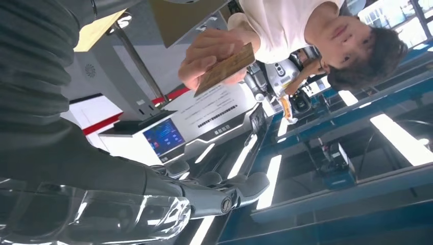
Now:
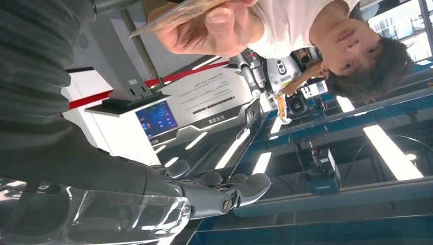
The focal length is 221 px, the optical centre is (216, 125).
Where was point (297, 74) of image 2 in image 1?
[296, 74]
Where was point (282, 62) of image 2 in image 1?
[279, 65]
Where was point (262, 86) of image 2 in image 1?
[264, 89]
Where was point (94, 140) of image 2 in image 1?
hidden
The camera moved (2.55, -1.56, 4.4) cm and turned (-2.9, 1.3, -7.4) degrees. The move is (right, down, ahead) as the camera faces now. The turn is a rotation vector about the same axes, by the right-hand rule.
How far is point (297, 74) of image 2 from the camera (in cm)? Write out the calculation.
Same point in image 1: (296, 74)
Lens distortion: small
With the camera's turn undone = (296, 74) rotated by (2.9, -1.3, 7.4) degrees = (298, 73)
Shift in x = 298 − 297 = 1 px, too small to triangulate
Depth ≈ 210.8 cm
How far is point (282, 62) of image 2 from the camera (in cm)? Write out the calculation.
Same point in image 1: (279, 65)
Lens distortion: small
With the camera's turn undone = (279, 65) rotated by (2.9, -1.3, 7.4) degrees = (282, 62)
Shift in x = 282 − 282 = 0 px, too small to triangulate
Depth ≈ 205.6 cm
